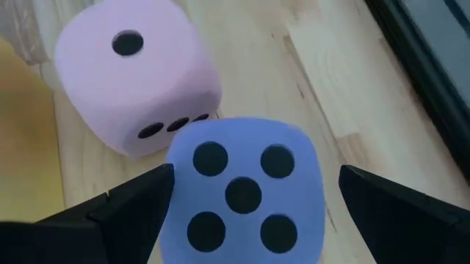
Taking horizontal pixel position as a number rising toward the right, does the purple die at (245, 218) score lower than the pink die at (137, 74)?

No

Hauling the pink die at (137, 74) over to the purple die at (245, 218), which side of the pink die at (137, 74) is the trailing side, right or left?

Left

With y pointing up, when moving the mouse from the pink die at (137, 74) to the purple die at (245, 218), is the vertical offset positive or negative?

Negative

